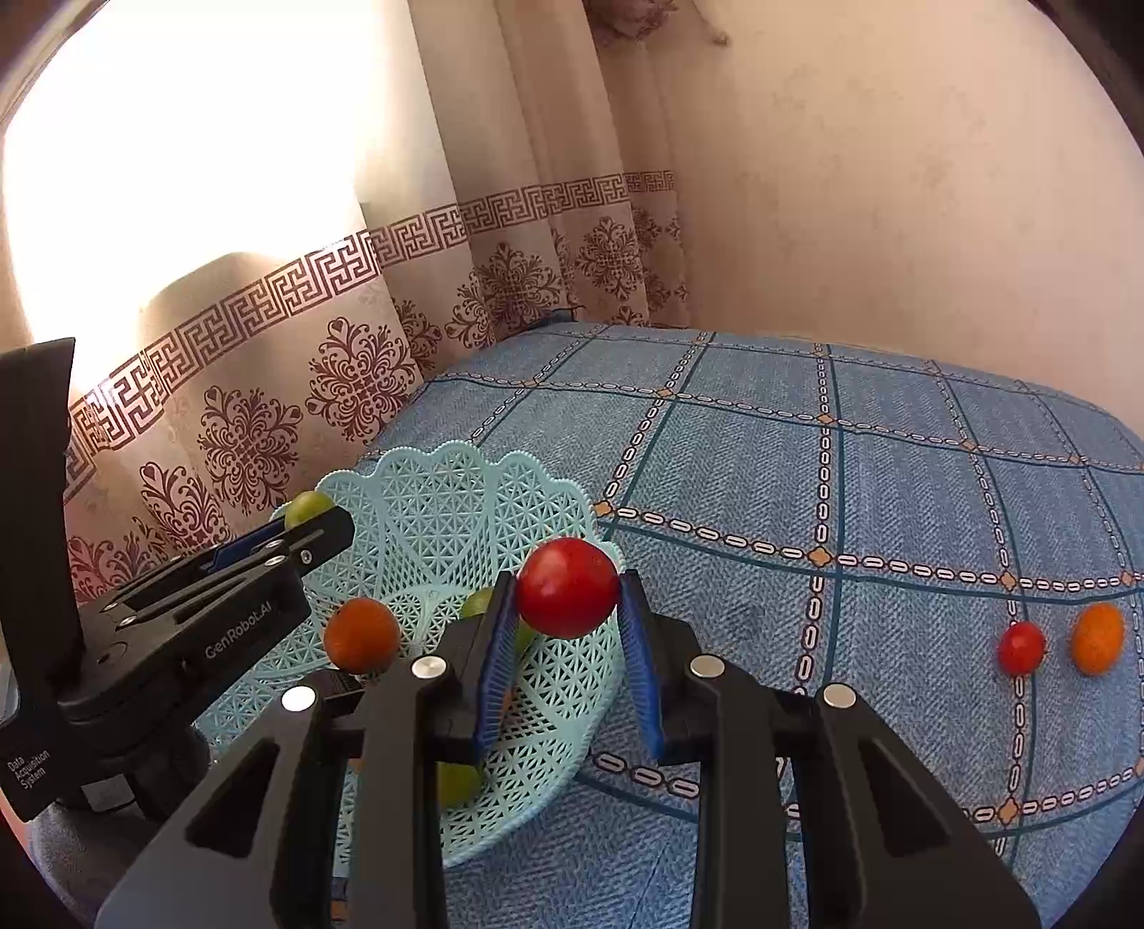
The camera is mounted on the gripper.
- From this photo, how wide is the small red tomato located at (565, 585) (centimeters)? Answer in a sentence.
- The real-world width of the small red tomato located at (565, 585) is close to 2.6 cm.
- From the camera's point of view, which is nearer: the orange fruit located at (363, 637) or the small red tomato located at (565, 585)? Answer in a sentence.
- In this photo, of the orange fruit located at (363, 637) and the small red tomato located at (565, 585), the one closer to the camera is the small red tomato.
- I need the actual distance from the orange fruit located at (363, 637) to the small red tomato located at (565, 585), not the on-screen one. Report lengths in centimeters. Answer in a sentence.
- A string stretched from the orange fruit located at (363, 637) to the small red tomato located at (565, 585) would measure 11.6 cm.
